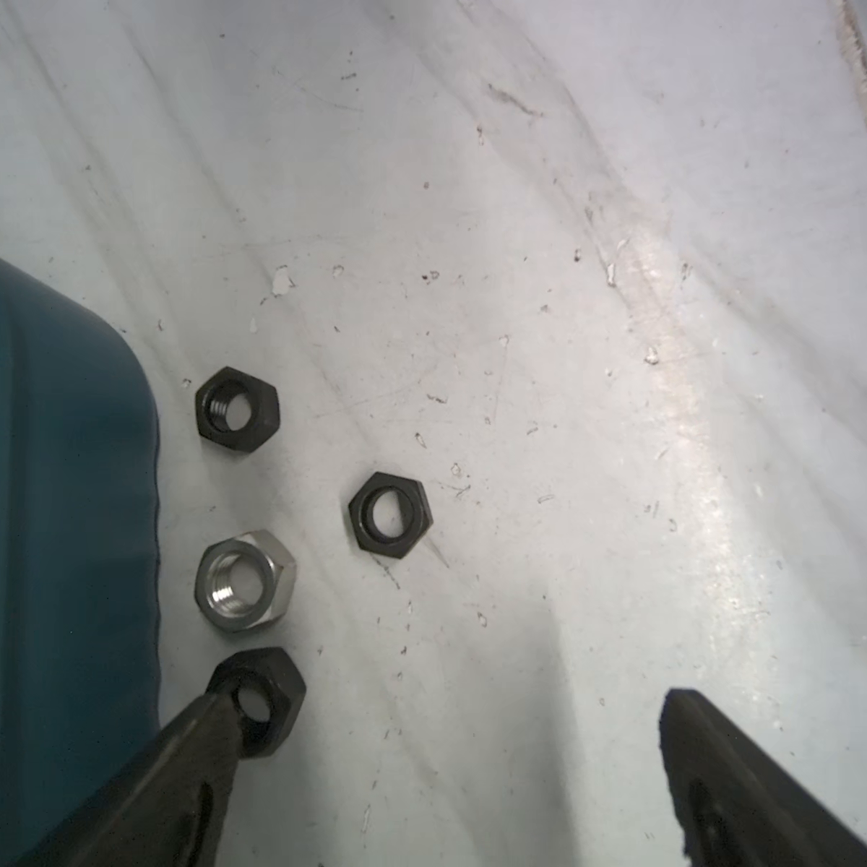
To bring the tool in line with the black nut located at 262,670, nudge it left.
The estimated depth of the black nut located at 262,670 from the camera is 13 cm.
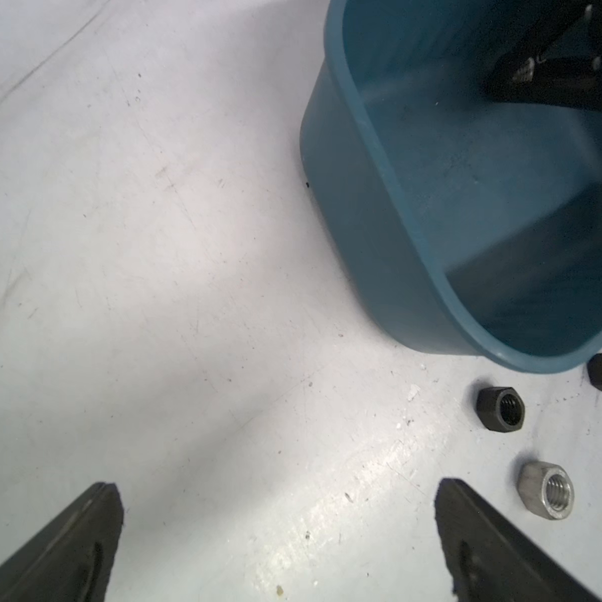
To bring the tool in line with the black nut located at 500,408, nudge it right.
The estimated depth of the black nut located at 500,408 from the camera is 19 cm.
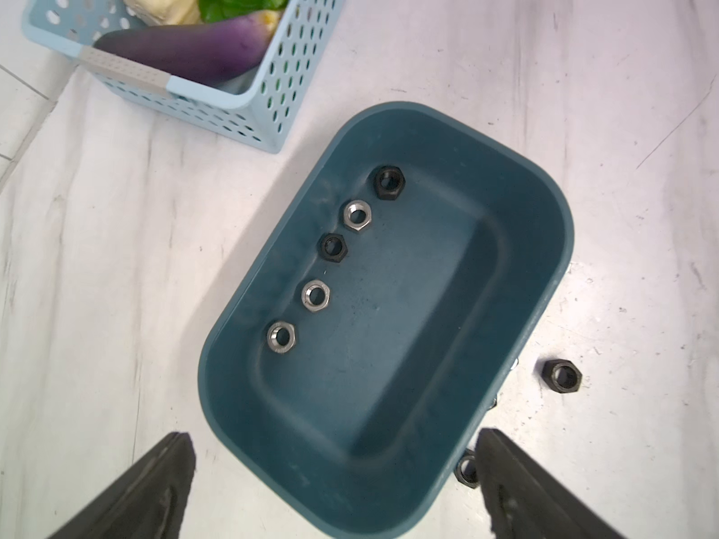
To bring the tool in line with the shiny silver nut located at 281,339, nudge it left.
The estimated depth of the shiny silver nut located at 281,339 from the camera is 25 cm.
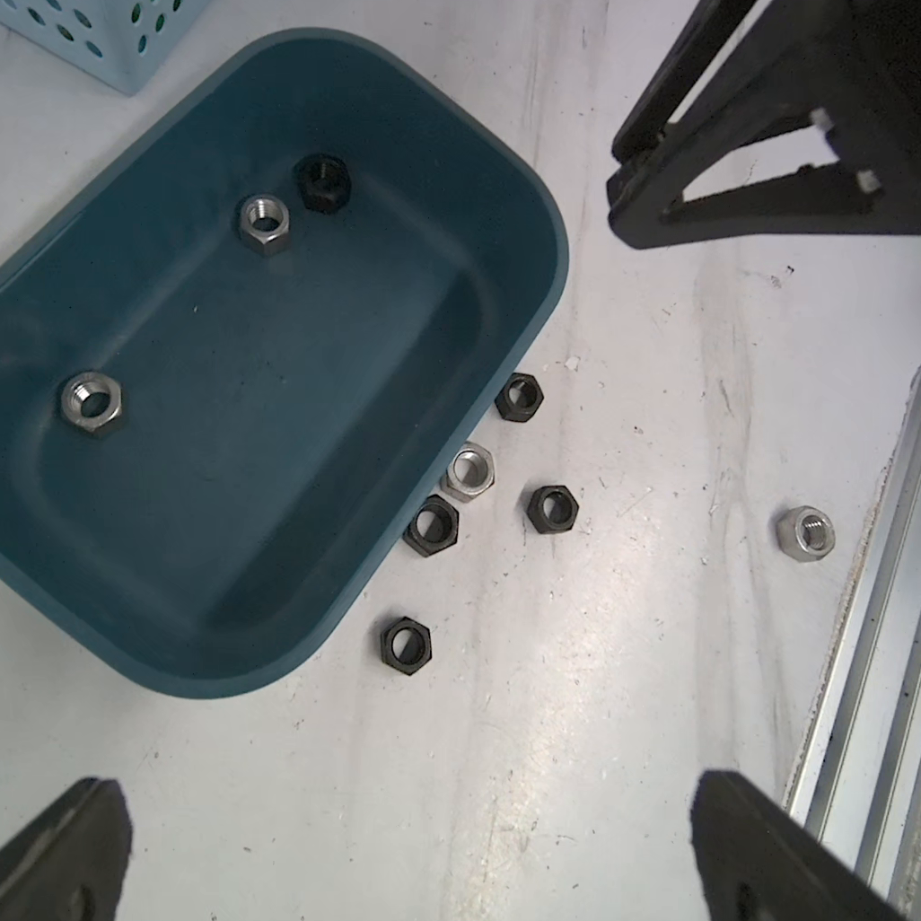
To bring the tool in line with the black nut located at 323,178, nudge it left.
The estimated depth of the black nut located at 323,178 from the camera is 30 cm.
